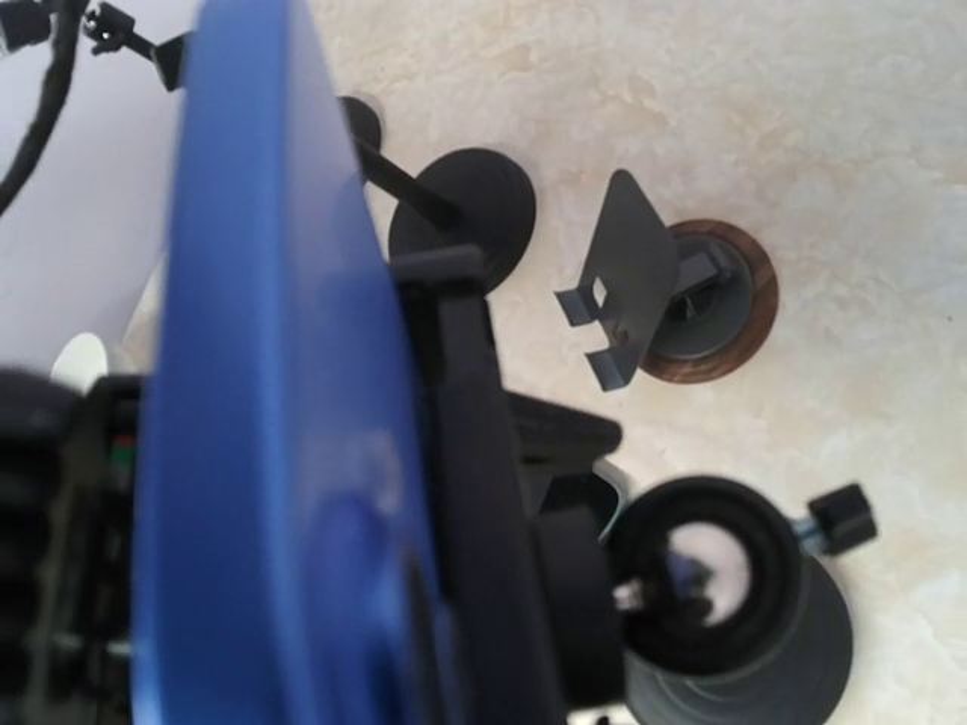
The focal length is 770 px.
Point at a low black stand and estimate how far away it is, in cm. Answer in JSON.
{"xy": [667, 295], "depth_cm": 33.3}
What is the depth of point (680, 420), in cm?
40.0
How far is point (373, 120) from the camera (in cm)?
59.9
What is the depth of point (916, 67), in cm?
37.2
